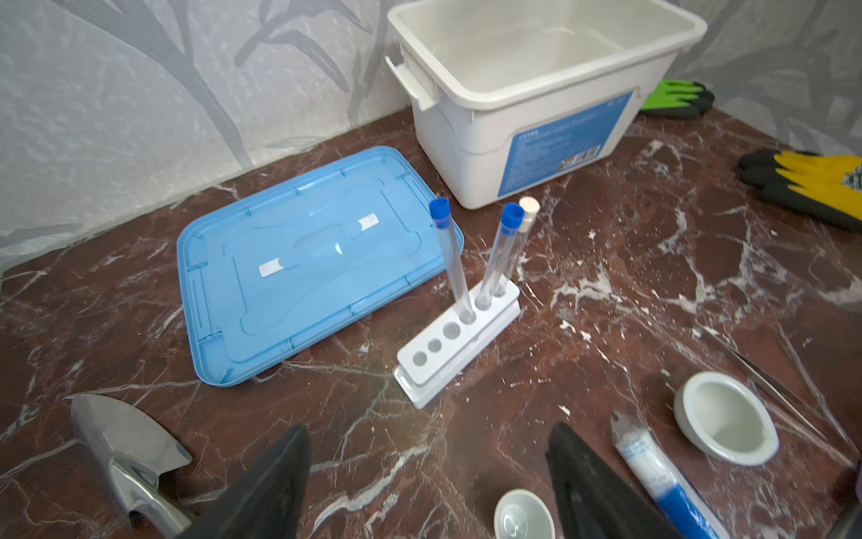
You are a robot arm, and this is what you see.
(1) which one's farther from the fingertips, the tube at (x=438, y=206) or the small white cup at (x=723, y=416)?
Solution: the small white cup
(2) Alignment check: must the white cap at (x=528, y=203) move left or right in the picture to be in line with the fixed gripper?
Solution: left
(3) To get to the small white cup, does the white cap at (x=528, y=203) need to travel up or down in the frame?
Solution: down
